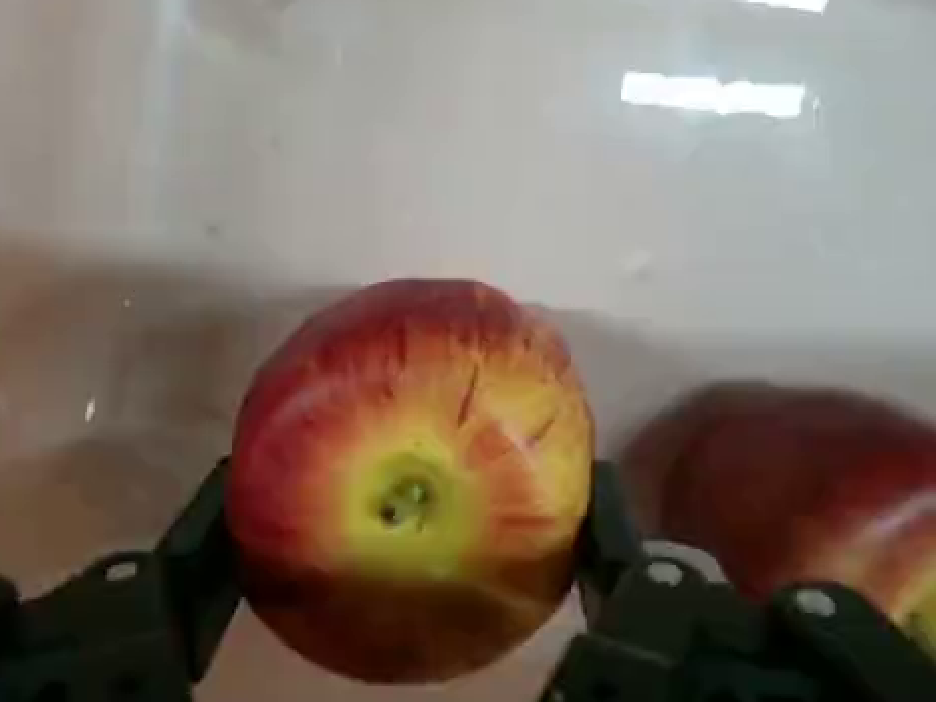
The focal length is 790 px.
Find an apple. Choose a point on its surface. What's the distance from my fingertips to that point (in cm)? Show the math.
Where the fingertips would meet: pixel (420, 491), depth ≈ 15.6 cm
Apple: pixel (410, 466), depth ≈ 11.9 cm
Forward = object depth - fingertip depth = 11.9 - 15.6 = -3.7 cm
Right of the fingertips ≈ 0.1 cm
Down from the fingertips ≈ -1.6 cm
Straight-line distance = sqrt(forward^2 + right^2 + down^2) = sqrt((-3.7)^2 + 0.1^2 + (-1.6)^2) = 4.0 cm
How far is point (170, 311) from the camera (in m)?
0.202
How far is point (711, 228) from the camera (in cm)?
20.5
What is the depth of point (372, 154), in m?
0.201
